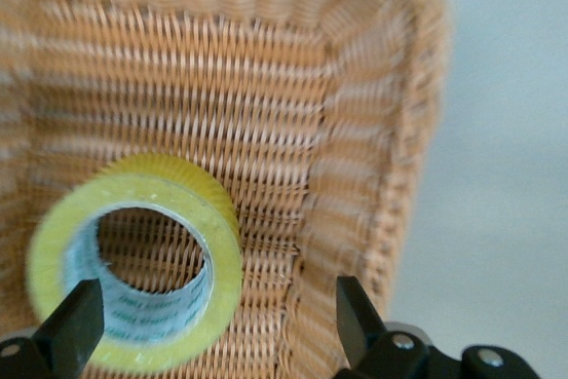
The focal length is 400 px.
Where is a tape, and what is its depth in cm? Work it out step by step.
Position in the image: (157, 331)
Edges: (71, 192), (217, 338)
Span in the image = sqrt((217 - 71)^2 + (338 - 192)^2) = 206 px
Actual span ≈ 9.8 cm
Depth = focal length * actual span / span in the image = 400 * 9.8 / 206 = 19.0 cm
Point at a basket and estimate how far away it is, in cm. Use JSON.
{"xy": [89, 35], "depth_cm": 22.7}
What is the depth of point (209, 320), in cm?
18.9
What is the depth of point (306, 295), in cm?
23.9
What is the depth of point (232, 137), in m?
0.241
